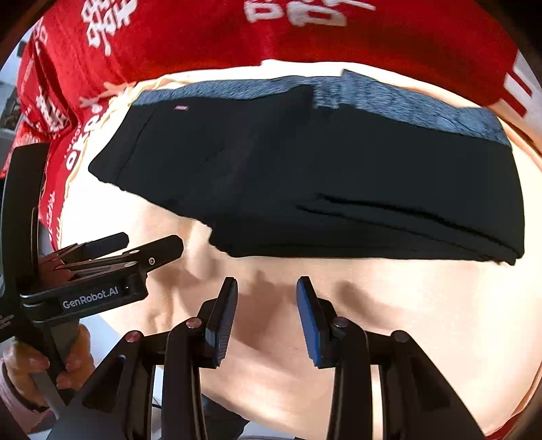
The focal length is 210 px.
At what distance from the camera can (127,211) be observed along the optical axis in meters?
0.269

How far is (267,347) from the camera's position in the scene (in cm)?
18.3

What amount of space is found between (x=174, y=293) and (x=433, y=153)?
340 mm

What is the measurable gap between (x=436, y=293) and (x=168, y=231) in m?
0.308

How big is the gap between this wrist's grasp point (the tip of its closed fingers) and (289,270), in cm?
5.8

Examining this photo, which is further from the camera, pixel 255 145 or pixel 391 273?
pixel 255 145

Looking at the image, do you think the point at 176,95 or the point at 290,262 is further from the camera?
the point at 176,95

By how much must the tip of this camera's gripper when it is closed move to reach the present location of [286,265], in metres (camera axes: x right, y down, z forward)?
(0.018, -0.005, 0.057)

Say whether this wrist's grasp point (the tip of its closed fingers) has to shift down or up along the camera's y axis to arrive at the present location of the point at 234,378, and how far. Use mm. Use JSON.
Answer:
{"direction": "down", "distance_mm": 135}

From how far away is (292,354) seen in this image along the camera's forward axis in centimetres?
17.2

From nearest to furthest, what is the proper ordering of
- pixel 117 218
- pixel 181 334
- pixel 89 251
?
pixel 181 334
pixel 89 251
pixel 117 218

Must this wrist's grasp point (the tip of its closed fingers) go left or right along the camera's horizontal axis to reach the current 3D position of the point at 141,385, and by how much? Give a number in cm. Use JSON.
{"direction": "left", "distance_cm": 4.4}

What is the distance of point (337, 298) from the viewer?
0.162 meters

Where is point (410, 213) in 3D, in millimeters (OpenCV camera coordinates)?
(128, -15, 152)

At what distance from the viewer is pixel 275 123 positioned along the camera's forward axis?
0.703ft

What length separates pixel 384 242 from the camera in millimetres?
157

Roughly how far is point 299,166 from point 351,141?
6.0cm

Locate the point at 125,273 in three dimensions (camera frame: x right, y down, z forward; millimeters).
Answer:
(-88, 27, 107)

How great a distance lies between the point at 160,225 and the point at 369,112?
0.948ft

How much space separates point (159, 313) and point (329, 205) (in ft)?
0.825

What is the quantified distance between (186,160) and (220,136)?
0.052 meters

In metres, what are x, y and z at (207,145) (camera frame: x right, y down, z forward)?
(-0.072, -0.106, 0.237)

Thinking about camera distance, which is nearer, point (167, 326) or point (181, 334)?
point (181, 334)

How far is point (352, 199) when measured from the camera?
170 millimetres

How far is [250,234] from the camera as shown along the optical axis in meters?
0.192

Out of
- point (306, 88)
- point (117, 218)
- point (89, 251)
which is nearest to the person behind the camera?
point (89, 251)

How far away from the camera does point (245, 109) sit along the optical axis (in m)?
0.233
